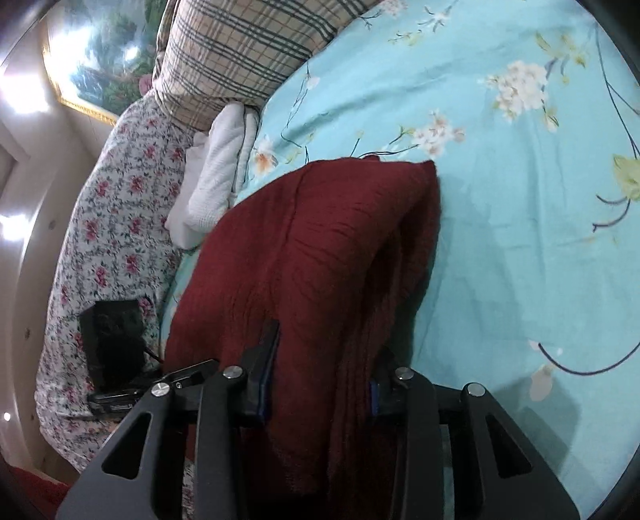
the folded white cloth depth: 457 mm
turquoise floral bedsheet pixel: (520,224)
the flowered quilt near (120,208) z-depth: 470 mm
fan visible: no
